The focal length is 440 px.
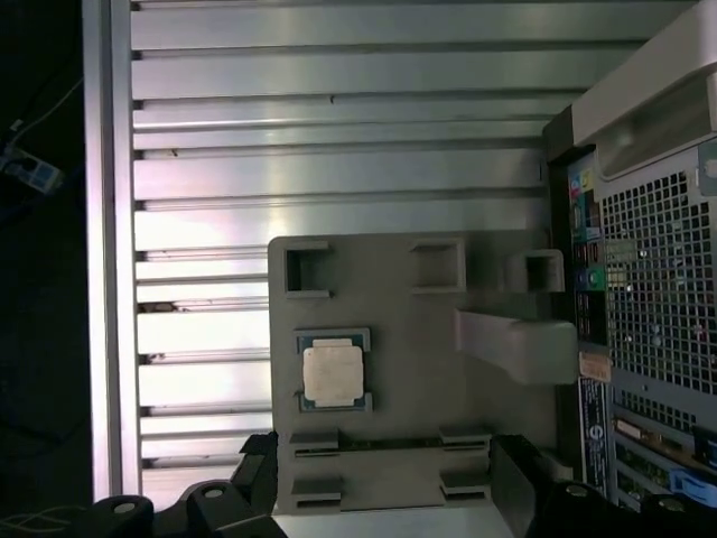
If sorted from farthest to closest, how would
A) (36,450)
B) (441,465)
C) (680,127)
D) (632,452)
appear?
(36,450)
(441,465)
(632,452)
(680,127)

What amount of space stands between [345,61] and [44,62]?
1.200m

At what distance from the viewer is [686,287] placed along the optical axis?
22.1 cm

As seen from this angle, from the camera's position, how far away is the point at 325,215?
344mm

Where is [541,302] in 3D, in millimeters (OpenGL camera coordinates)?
(141, -21, -340)

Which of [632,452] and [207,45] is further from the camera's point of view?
[207,45]

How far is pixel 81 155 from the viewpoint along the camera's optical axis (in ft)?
3.727

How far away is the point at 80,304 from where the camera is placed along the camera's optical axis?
1126mm

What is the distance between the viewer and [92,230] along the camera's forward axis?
1.105 feet

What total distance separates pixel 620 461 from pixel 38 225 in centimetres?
131.8

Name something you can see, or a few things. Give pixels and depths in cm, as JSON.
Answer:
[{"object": "grey tray", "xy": [397, 302], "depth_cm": 33.7}, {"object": "cpu", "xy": [333, 372], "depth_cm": 32.0}]

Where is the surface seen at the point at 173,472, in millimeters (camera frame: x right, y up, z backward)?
(-142, -151, -336)

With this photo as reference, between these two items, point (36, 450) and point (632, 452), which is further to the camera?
point (36, 450)

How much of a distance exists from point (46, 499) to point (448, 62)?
137.7cm

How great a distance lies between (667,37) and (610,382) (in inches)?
7.97

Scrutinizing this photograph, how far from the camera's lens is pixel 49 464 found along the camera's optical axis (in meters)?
1.119

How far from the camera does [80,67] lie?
1.148m

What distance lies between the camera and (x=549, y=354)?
0.657ft
